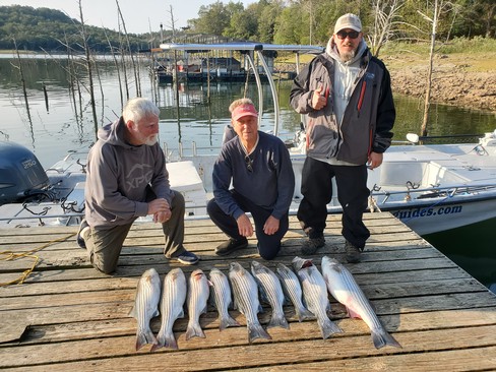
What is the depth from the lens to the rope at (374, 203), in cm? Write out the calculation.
Edges: (370, 195), (380, 212)
Real size across the line of sight ≈ 29.7 cm
Size in pixels = sqrt((380 - 370)^2 + (212 - 195)^2) = 20 px
Focal length ≈ 370 px
Distance from the camera = focal length * real size / size in pixels = 370 * 29.7 / 20 = 549.5 cm
